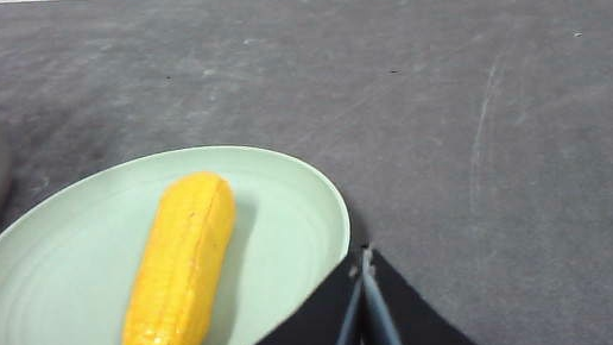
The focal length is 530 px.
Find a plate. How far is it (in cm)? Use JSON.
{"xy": [45, 270], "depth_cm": 30.3}
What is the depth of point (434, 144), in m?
0.398
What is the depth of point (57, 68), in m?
0.574
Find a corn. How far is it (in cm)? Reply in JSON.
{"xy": [182, 270], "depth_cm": 25.1}
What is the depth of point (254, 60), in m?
0.559
